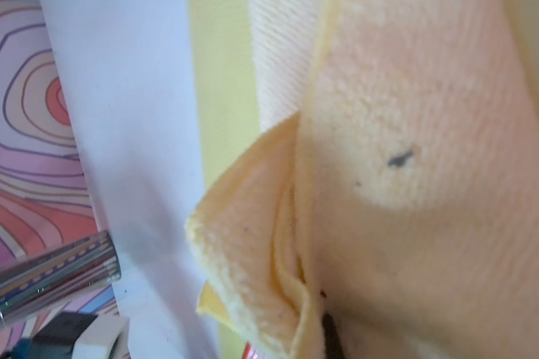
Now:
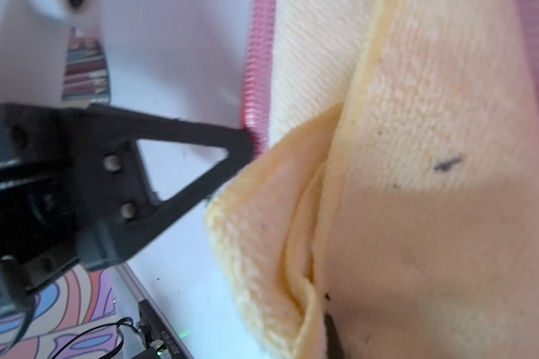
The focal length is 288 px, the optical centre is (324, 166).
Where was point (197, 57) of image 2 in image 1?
[164, 292]
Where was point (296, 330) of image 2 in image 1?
moved
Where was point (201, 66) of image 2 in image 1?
[167, 298]
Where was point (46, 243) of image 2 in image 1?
out of view
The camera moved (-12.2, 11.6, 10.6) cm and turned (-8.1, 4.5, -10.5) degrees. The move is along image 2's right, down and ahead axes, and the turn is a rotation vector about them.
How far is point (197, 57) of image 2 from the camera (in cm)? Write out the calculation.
Same point in image 1: (164, 292)
Lens distortion: small, but non-square pixels can throw off triangulation
Estimated depth ≈ 19.8 cm
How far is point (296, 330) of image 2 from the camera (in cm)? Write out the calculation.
Same point in image 1: it moved, so can't triangulate
Estimated depth ≈ 7.1 cm
